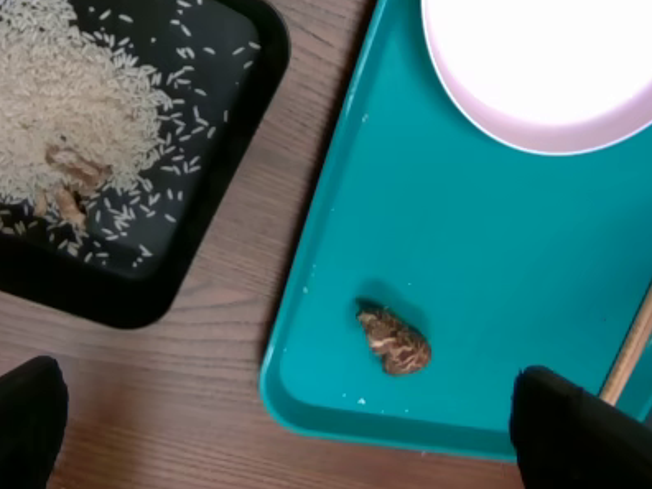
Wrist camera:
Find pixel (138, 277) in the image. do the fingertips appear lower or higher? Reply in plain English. In the image, the fingertips appear lower than pixel (138, 277).
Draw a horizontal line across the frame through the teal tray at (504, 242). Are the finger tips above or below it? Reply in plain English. The finger tips appear below the teal tray at (504, 242) in the frame.
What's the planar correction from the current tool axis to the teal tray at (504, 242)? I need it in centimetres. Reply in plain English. You'd move 14.0 cm right and 10.9 cm down.
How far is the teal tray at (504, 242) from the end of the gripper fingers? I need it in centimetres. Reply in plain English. The fingertips are 29.1 cm from the teal tray.
